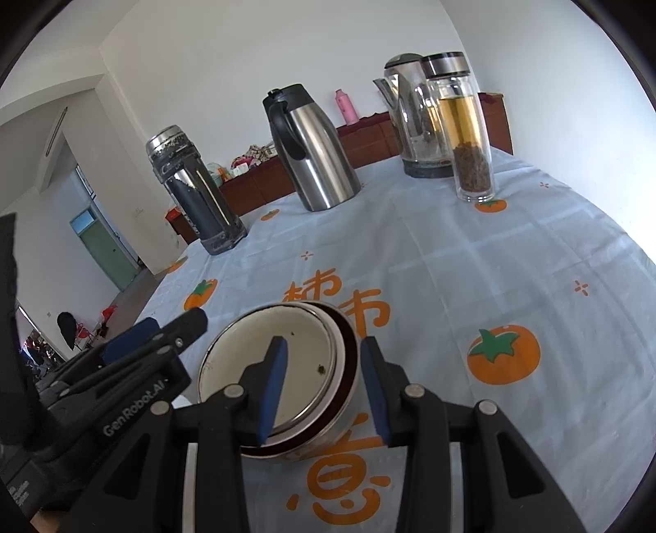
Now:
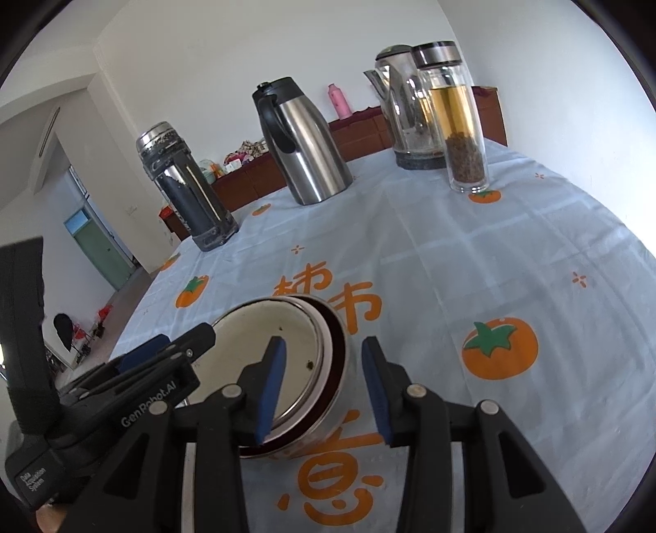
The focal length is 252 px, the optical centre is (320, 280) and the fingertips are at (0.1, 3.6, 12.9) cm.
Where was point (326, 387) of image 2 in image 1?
[338, 391]
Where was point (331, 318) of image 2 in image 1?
[343, 324]
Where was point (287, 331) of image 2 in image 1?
[299, 336]
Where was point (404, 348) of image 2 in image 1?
[410, 353]
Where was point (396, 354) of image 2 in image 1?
[402, 359]
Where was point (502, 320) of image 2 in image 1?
[506, 327]
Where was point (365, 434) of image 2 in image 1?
[373, 436]
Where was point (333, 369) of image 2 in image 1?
[346, 374]
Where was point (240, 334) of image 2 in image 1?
[253, 339]
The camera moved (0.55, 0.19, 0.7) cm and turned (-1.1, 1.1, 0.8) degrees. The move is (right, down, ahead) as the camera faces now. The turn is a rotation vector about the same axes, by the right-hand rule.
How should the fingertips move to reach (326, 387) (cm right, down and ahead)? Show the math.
Same point in image 1: (338, 391)
Lens distortion: small
Corrected for the turn = (338, 391) rotated by (1.1, -1.1, -0.8) degrees = (335, 385)
Parallax in x = 335 - 326 = 9 px, too small to triangulate
Depth by eye ≈ 12.1 cm
Right of the camera ≈ 0.3 cm
Down from the camera ≈ 5.5 cm
From the fingertips = (right, down, depth) - fingertips = (0.3, 5.5, 12.1) - (0.1, 3.6, 12.9) = (0.2, 1.9, -0.8) cm
Would closing now pinch that exact spot? maybe
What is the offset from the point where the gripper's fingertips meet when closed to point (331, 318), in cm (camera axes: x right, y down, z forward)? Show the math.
Same point in image 1: (343, 324)
Lens distortion: small
Corrected for the turn = (343, 324) rotated by (1.1, -1.1, -0.8) degrees = (339, 319)
Parallax in x = 339 - 331 = 8 px, too small to triangulate
Depth by eye ≈ 16.0 cm
Right of the camera = (x - centre x) * depth / focal length = (331 - 320) * 16.0 / 252 = 0.7 cm
Down from the camera = (y - centre y) * depth / focal length = (318 - 280) * 16.0 / 252 = 2.4 cm
From the fingertips = (right, down, depth) - fingertips = (0.7, 2.4, 16.0) - (0.1, 3.6, 12.9) = (0.6, -1.2, 3.1) cm
Would closing now pinch that exact spot? no
